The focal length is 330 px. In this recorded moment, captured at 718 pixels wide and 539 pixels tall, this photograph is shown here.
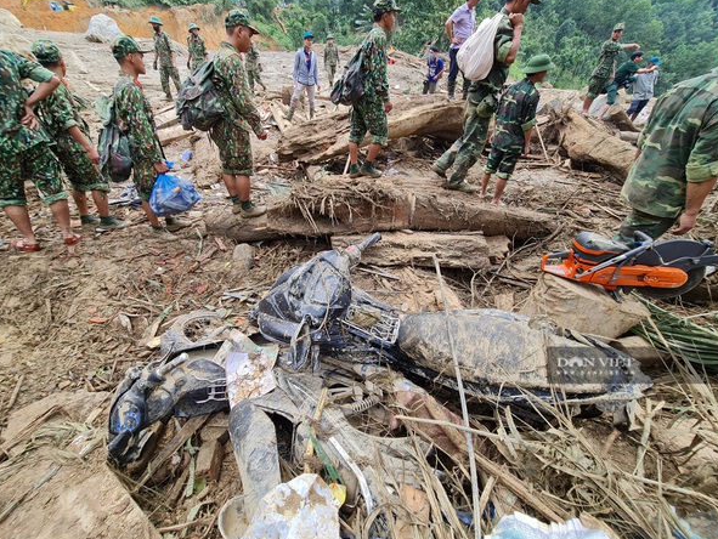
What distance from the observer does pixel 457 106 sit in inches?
222

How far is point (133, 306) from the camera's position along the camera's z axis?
315cm

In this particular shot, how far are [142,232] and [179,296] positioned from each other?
141 cm

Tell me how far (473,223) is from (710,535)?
2.97 meters

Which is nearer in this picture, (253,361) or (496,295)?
(253,361)

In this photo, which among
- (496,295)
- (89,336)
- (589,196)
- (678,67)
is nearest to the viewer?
(89,336)

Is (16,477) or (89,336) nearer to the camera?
(16,477)

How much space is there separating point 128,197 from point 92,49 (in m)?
16.8

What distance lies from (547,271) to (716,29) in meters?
87.1

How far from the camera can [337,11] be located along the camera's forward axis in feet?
125

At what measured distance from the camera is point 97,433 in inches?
79.5

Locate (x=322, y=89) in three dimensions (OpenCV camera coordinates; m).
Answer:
(-1.44, -7.04, 12.52)

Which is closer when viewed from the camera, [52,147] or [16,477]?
[16,477]

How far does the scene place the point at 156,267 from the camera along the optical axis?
11.8ft

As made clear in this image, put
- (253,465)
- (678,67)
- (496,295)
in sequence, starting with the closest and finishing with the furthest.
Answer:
(253,465)
(496,295)
(678,67)

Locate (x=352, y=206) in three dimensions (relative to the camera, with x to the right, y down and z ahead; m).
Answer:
(-0.07, -0.69, 3.55)

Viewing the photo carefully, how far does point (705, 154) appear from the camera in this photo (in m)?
2.40

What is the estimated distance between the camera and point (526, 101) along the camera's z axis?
12.5ft

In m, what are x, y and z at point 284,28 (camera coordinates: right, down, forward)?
(-8.20, -26.56, 35.03)

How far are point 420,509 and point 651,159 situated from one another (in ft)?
10.4

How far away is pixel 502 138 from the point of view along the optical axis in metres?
4.04

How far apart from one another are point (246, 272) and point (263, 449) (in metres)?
2.28

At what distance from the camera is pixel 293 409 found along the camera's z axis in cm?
184
